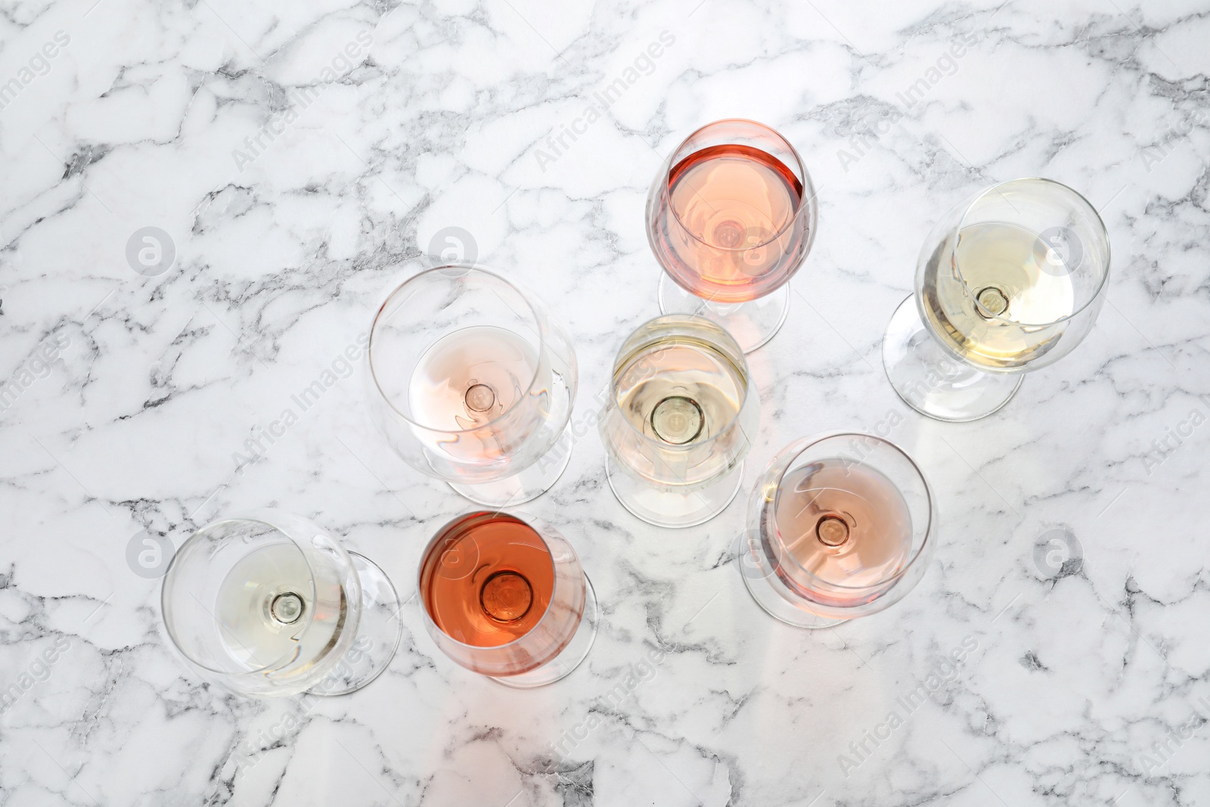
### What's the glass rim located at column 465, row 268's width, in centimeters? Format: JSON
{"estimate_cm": 6.8}

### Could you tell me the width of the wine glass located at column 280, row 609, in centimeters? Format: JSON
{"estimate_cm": 7.9}

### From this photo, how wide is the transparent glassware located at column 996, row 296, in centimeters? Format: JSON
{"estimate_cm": 7.9}

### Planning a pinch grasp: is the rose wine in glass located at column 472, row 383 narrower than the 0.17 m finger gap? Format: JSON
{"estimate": true}

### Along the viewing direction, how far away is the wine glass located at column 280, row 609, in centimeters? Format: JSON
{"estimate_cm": 54.6}

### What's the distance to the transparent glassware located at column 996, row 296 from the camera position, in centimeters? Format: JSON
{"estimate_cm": 53.9}

